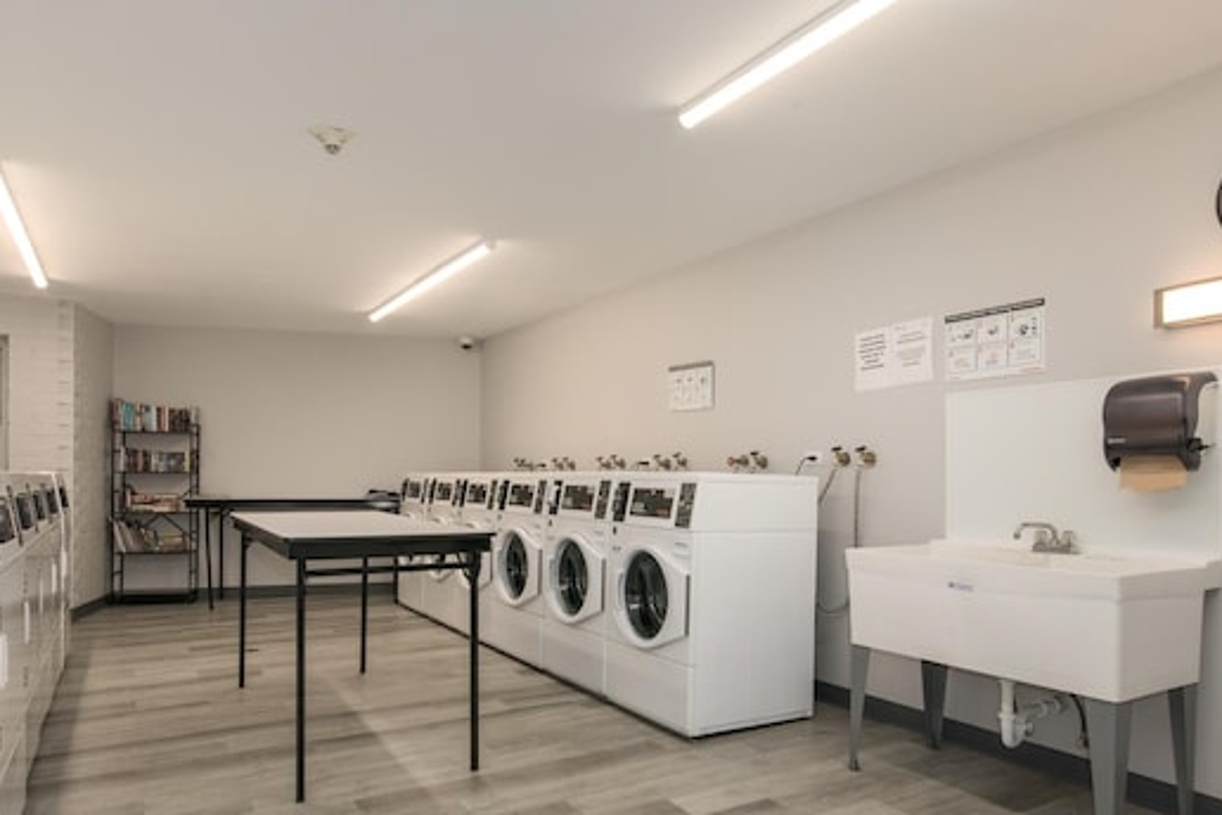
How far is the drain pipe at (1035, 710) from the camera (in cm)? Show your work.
Opposite edges: (998, 702), (1069, 702)
Physical size ≈ 25.2 cm
Size in the image = 1069 - 998 = 71 px
Focal length ≈ 800 px
Depth = focal length × physical size / size in the image = 800 × 25.2 / 71 = 283.9 cm
